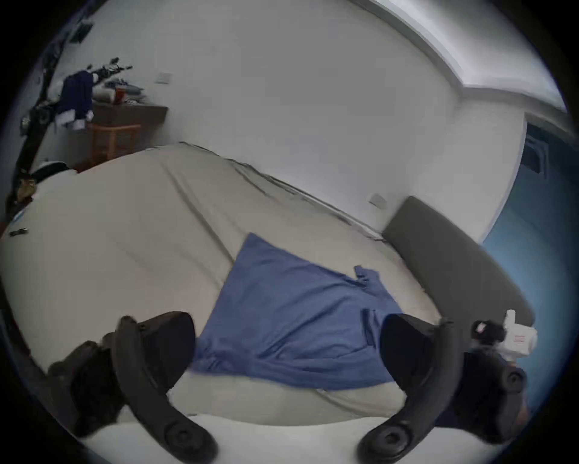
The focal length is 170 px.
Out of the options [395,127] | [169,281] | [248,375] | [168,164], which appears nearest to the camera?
[248,375]

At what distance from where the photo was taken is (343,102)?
100.8 cm

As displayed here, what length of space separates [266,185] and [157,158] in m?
0.728

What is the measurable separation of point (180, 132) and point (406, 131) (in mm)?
1911

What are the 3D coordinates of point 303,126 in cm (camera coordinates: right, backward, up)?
(10.0, -111.8, 79.3)

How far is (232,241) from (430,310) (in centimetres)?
111.8

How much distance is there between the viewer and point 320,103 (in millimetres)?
1021

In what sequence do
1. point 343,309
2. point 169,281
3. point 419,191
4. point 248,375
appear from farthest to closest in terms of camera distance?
point 419,191 → point 343,309 → point 169,281 → point 248,375

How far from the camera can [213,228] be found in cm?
52.1

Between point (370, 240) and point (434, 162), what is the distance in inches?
42.18

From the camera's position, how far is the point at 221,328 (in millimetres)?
287

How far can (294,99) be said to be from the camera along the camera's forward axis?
1.008 meters

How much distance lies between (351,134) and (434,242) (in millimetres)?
1025

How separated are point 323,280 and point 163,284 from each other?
45.7cm

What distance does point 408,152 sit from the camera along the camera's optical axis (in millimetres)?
1162

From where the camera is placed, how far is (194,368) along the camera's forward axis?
198mm

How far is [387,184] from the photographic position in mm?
1334

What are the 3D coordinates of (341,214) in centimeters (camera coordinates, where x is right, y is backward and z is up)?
(43.9, -140.8, 15.3)

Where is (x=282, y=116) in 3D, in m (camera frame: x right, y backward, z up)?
(-0.055, -1.081, 0.855)

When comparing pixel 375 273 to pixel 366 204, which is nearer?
pixel 375 273

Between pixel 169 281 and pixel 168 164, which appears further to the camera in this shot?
pixel 168 164

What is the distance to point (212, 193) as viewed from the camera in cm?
70.6

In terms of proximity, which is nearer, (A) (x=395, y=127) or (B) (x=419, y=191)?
(A) (x=395, y=127)
